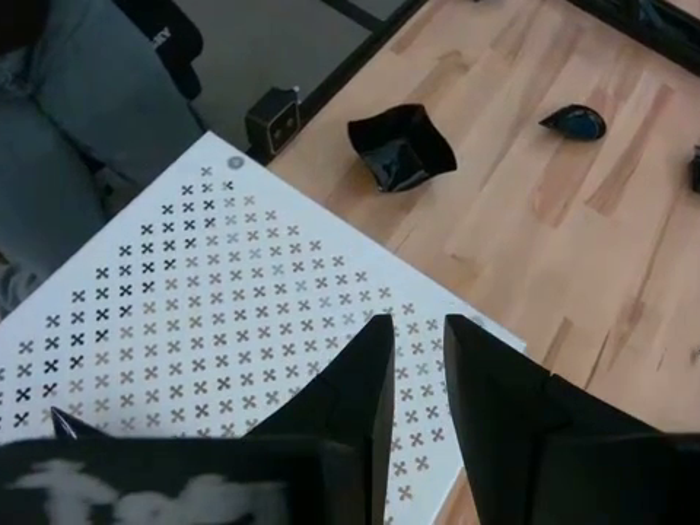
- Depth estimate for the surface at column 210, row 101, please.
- 59.2 in
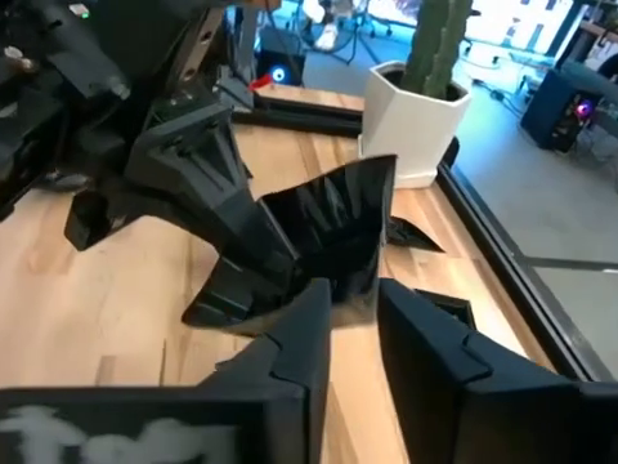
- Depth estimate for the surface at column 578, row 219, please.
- 100.7 in
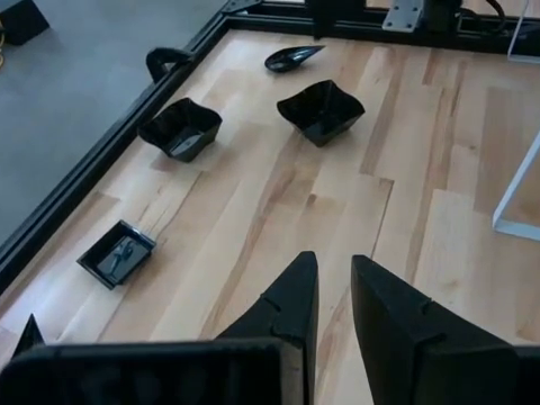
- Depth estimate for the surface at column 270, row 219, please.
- 16.0 in
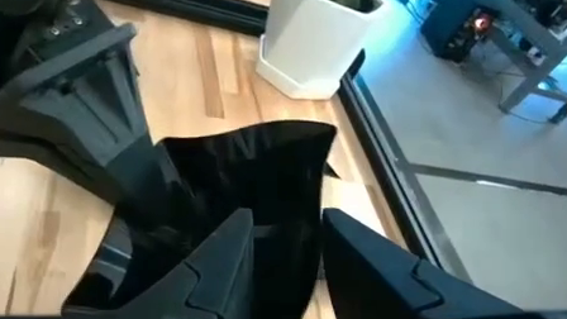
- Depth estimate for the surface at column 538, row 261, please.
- 82.7 in
